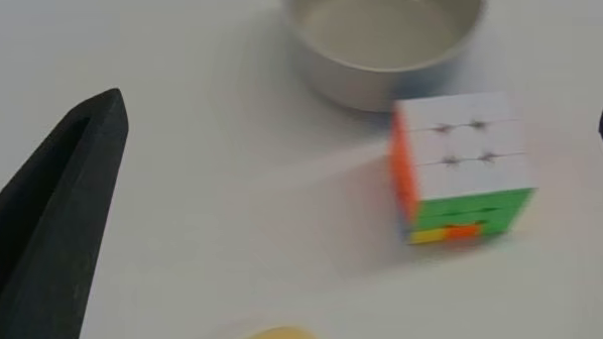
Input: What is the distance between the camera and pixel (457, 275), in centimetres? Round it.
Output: Close to 34 cm.
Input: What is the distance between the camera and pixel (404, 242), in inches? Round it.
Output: I'd estimate 14 in.
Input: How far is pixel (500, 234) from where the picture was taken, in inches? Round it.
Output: 14 in or so.
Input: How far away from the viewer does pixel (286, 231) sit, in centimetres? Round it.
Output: 36 cm or so.
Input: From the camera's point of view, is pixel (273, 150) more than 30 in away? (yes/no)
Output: no
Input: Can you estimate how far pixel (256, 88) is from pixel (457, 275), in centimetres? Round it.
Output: Roughly 17 cm.
